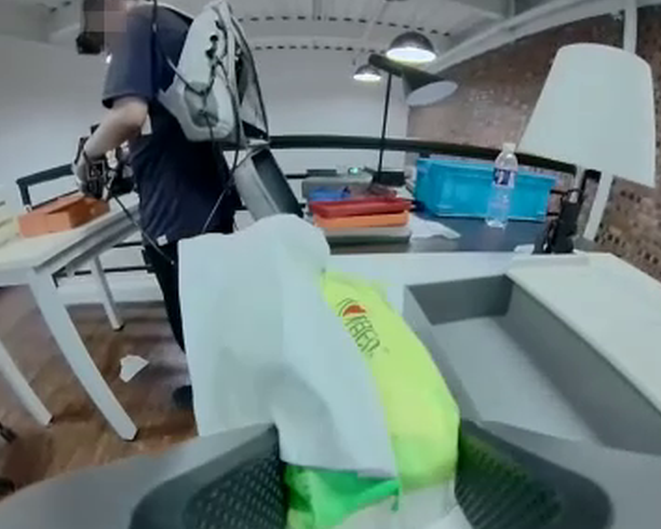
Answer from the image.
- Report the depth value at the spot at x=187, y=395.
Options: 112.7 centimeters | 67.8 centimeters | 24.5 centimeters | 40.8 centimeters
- 112.7 centimeters
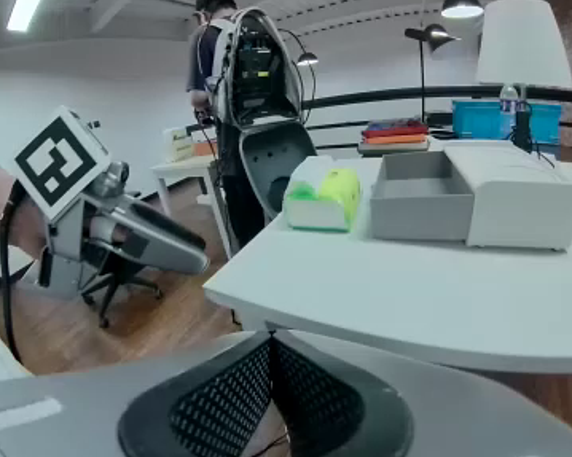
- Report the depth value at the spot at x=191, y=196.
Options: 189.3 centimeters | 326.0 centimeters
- 326.0 centimeters
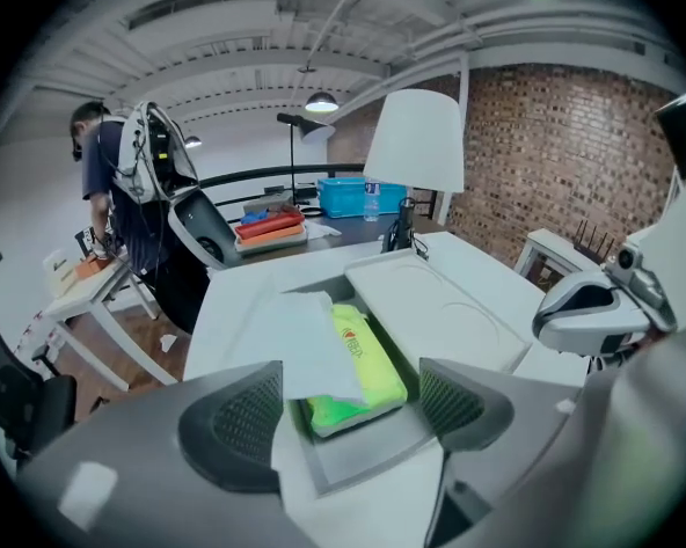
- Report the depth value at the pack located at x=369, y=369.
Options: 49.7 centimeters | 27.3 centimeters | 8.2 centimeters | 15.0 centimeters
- 15.0 centimeters
